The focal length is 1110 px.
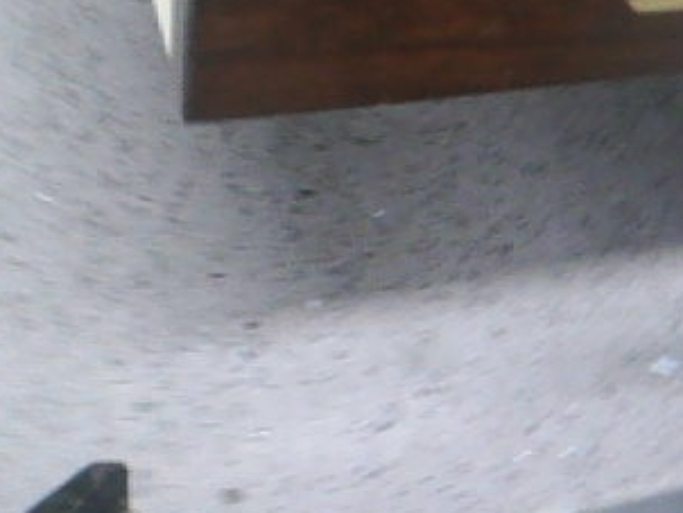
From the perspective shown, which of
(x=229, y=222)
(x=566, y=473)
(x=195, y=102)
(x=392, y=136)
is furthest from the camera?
(x=392, y=136)

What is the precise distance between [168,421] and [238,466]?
0.02 metres

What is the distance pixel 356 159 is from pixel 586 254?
0.07 metres

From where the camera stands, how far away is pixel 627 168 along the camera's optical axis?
0.30m

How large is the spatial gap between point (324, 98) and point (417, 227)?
0.13 metres

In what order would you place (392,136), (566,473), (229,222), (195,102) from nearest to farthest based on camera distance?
(195,102) → (566,473) → (229,222) → (392,136)

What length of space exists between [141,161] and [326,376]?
2.87 inches

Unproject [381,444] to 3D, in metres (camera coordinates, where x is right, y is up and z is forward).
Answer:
(0.009, -0.043, 0.254)

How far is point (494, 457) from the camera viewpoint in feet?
0.84

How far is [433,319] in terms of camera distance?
10.68 inches

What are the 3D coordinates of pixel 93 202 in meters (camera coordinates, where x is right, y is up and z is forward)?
(-0.059, 0.013, 0.276)

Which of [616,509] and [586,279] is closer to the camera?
[616,509]

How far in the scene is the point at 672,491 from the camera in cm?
25.9

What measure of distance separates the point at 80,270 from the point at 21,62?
0.06 meters

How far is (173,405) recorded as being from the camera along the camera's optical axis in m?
0.25

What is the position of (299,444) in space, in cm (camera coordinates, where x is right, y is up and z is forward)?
(-0.9, -4.3, 25.2)

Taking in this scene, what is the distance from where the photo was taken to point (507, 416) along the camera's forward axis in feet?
0.86

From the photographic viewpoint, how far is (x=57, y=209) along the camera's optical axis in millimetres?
274

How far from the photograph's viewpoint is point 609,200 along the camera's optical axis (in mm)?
296

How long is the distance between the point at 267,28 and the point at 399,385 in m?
0.14

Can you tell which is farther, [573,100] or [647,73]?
[573,100]

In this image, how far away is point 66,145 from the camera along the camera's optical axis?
283 millimetres

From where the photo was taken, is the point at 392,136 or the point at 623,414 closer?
the point at 623,414
